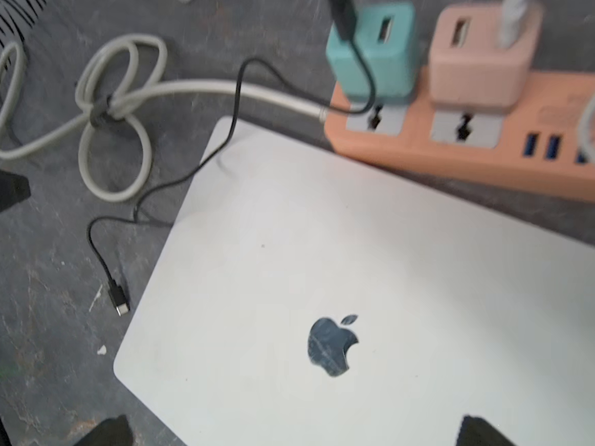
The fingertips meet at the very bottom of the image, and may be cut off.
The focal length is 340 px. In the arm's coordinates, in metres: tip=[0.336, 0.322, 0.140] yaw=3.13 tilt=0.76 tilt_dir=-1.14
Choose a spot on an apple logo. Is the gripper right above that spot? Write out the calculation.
Apple logo: pixel (330, 339)
Spot straight below the gripper: (372, 374)
Error right in the picture ≈ -0.024 m
Error up in the picture ≈ 0.017 m
Picture right, in the arm's axes = (cos(yaw), sin(yaw)) = (cos(3.13), sin(3.13)) = (-1.000, 0.012)
Picture up, in the arm's axes = (-sin(yaw), cos(yaw)) = (-0.012, -1.000)
Move = error right × picture right + error up × picture up = -0.024 × (-1.000, 0.012) + 0.017 × (-0.012, -1.000) = (0.024, -0.017) m
New position = tip + move = (0.336, 0.322) + (0.024, -0.017) = (0.360, 0.305) m
Length of the move = √(0.024² + (-0.017)²) = 0.029 m
Lined up (within 0.02 m)? 0.029 ≥ 0.02, so no
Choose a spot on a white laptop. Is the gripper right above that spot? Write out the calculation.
White laptop: pixel (484, 318)
Spot straight below the gripper: (372, 374)
Error right in the picture ≈ 0.061 m
Error up in the picture ≈ 0.030 m
Picture right, in the arm's axes = (cos(yaw), sin(yaw)) = (cos(3.13), sin(3.13)) = (-1.000, 0.012)
Picture up, in the arm's axes = (-sin(yaw), cos(yaw)) = (-0.012, -1.000)
Move = error right × picture right + error up × picture up = 0.061 × (-1.000, 0.012) + 0.030 × (-0.012, -1.000) = (-0.061, -0.029) m
New position = tip + move = (0.336, 0.322) + (-0.061, -0.029) = (0.275, 0.293) m
Length of the move = √((-0.061)² + (-0.029)²) = 0.068 m
Lined up (within 0.02 m)? 0.068 ≥ 0.02, so no
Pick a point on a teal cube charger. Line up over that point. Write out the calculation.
Teal cube charger: pixel (385, 39)
Spot straight below the gripper: (372, 374)
Error right in the picture ≈ 0.024 m
Error up in the picture ≈ 0.149 m
Picture right, in the arm's axes = (cos(yaw), sin(yaw)) = (cos(3.13), sin(3.13)) = (-1.000, 0.012)
Picture up, in the arm's axes = (-sin(yaw), cos(yaw)) = (-0.012, -1.000)
Move = error right × picture right + error up × picture up = 0.024 × (-1.000, 0.012) + 0.149 × (-0.012, -1.000) = (-0.026, -0.149) m
New position = tip + move = (0.336, 0.322) + (-0.026, -0.149) = (0.310, 0.173) m
Length of the move = √((-0.026)² + (-0.149)²) = 0.151 m
Lined up before the move (within 0.02 m)? 0.151 ≥ 0.02, so no
